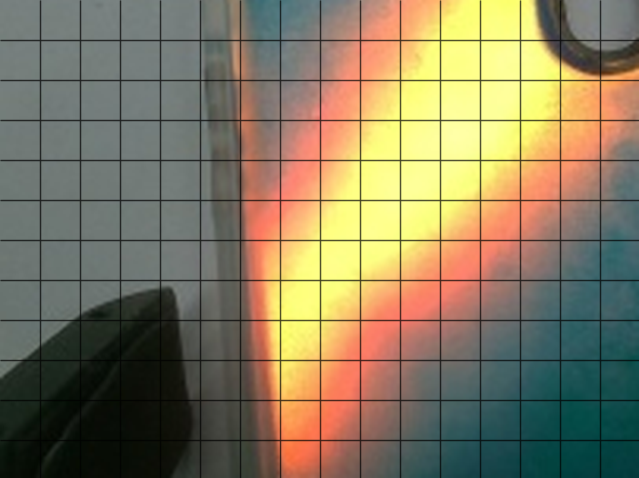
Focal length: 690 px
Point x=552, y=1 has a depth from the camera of 4 in.
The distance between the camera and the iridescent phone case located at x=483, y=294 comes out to 4 in.
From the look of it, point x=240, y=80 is 4 in from the camera.
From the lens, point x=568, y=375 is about 4 in away.
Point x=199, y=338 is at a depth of 4 in.
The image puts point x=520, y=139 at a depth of 4 in.
